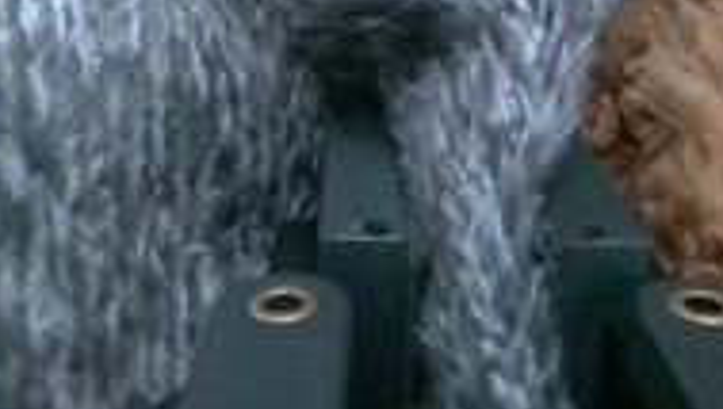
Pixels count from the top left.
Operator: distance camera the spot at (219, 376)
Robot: 6.8 centimeters
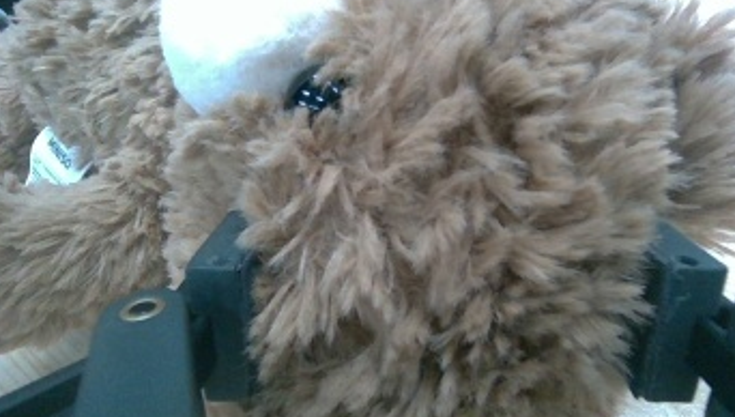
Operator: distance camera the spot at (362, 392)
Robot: 6.8 centimeters
